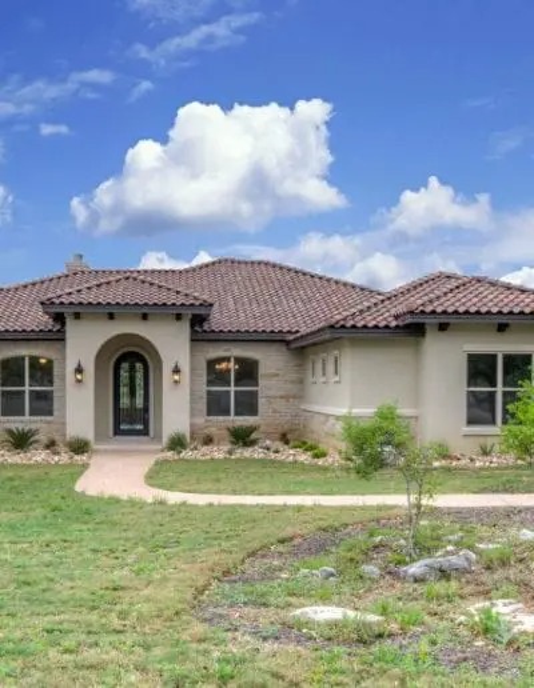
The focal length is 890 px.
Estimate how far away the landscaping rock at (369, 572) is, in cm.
862.5
